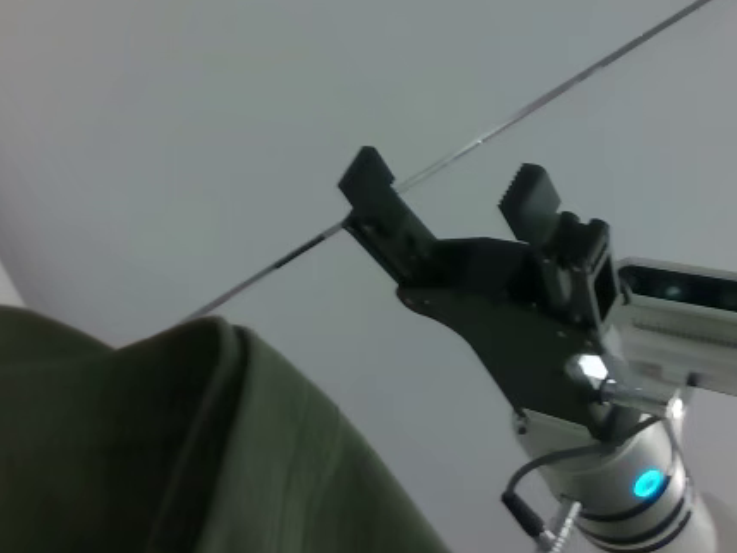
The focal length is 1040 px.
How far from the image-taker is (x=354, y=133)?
79.0cm

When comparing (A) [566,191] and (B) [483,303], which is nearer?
(B) [483,303]

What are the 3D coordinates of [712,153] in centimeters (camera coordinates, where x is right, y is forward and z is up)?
(25.2, 79.0, 9.1)

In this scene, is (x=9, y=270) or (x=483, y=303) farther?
(x=9, y=270)

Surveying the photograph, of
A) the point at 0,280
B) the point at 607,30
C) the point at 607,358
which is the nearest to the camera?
the point at 607,358

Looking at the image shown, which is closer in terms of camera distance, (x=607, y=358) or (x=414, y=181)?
(x=607, y=358)

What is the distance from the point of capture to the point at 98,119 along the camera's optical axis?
2.584 feet

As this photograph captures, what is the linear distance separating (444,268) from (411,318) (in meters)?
0.293

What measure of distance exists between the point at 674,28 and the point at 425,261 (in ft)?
1.342

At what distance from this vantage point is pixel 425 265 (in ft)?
1.613

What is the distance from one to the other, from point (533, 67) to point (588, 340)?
1.293 feet

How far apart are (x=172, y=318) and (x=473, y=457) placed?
0.795 ft

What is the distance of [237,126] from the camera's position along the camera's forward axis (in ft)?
2.589

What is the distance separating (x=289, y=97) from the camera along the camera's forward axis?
0.792 meters

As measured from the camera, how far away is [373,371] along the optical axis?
30.54 inches

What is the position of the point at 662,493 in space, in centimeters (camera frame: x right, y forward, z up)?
(13.8, 51.4, -10.3)

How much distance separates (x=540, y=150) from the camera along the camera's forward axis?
2.595 ft

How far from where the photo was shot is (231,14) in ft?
2.612

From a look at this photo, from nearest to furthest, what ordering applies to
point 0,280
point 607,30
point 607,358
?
point 607,358 → point 0,280 → point 607,30

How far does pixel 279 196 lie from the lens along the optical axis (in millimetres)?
785

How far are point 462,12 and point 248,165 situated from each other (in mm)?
201

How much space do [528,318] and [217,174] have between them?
39.0 centimetres

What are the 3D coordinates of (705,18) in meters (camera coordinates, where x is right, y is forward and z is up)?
(0.250, 0.799, 0.194)
